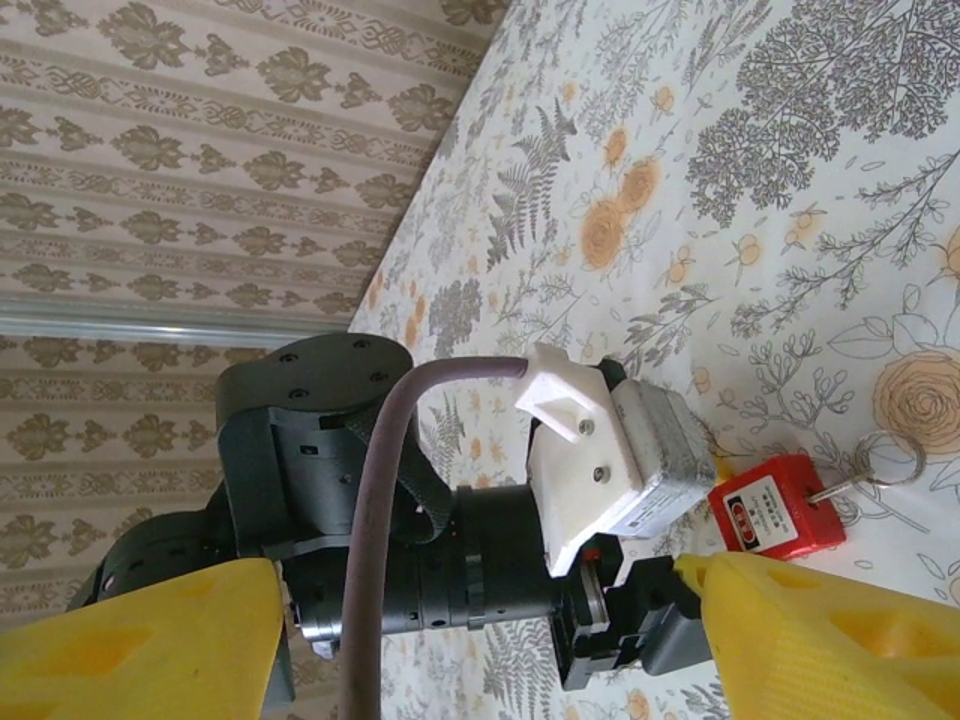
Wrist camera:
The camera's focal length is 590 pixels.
[request] What is the remaining forward travel for the fingers to reach the red padlock? (Unit: millimetres)
[reply] about 126 millimeters
[request] what sideways move puts the gripper in line with the red padlock? (Unit: millimetres)
[reply] 120 millimeters to the right
